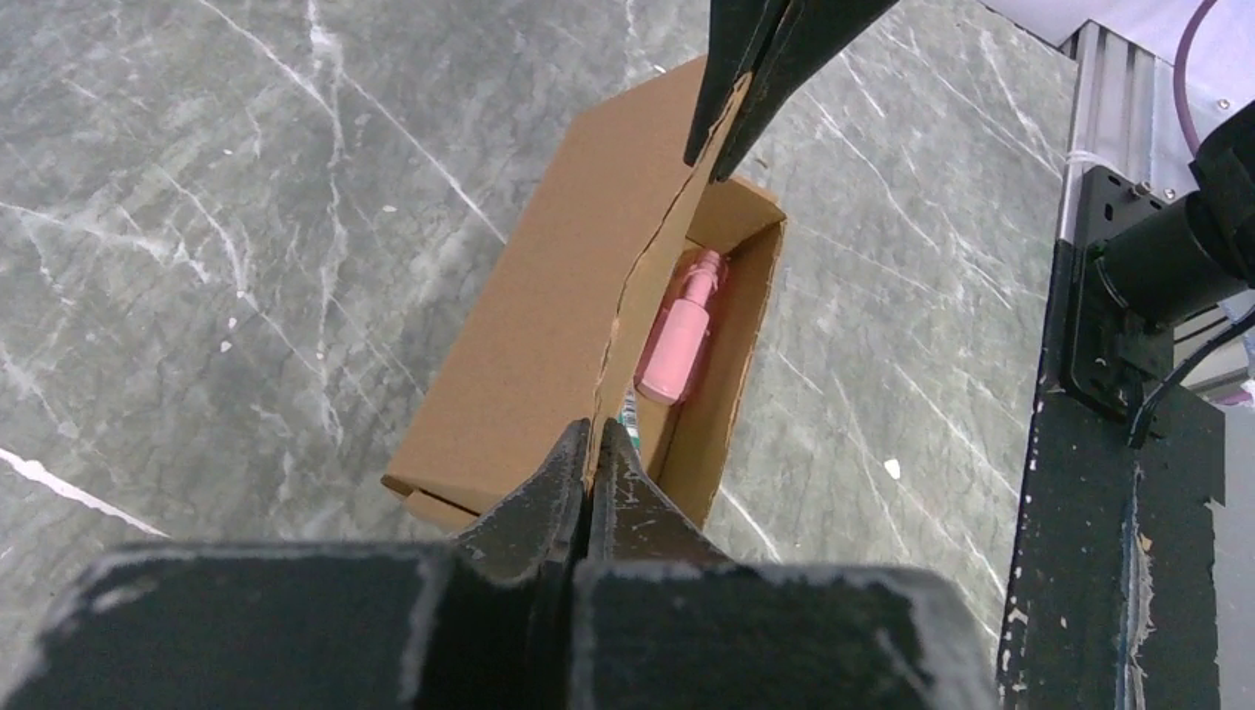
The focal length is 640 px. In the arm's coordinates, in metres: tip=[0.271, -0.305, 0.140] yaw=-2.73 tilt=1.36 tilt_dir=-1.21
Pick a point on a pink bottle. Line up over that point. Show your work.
Pink bottle: at (678, 333)
Going straight down, the gripper lands at: (535, 537)
Gap right in the image ≈ 0.056 m
Gap up in the image ≈ 0.091 m
Image right, in the arm's axes = (cos(yaw), sin(yaw)) = (cos(-2.73), sin(-2.73)) = (-0.916, -0.400)
Image up, in the arm's axes = (-sin(yaw), cos(yaw)) = (0.400, -0.916)
Move = gap right · image right + gap up · image up = 0.056 · (-0.916, -0.400) + 0.091 · (0.400, -0.916) = (-0.015, -0.106) m
Target = tip + move = (0.271, -0.305) + (-0.015, -0.106) = (0.256, -0.411) m
Distance to move = √((-0.015)² + (-0.106)²) = 0.107 m
Lined up to begin with (within 0.02 m)? 0.107 ≥ 0.02, so no
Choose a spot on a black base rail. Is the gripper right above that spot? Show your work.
Black base rail: at (1110, 519)
Going straight down, the gripper lands at: (535, 537)
Gap right in the image ≈ 0.306 m
Gap up in the image ≈ 0.028 m
Image right, in the arm's axes = (cos(yaw), sin(yaw)) = (cos(-2.73), sin(-2.73)) = (-0.916, -0.400)
Image up, in the arm's axes = (-sin(yaw), cos(yaw)) = (0.400, -0.916)
Move = gap right · image right + gap up · image up = 0.306 · (-0.916, -0.400) + 0.028 · (0.400, -0.916) = (-0.269, -0.148) m
Target = tip + move = (0.271, -0.305) + (-0.269, -0.148) = (0.002, -0.453) m
Distance to move = √((-0.269)² + (-0.148)²) = 0.307 m
Lined up (within 0.02 m)? 0.307 ≥ 0.02, so no
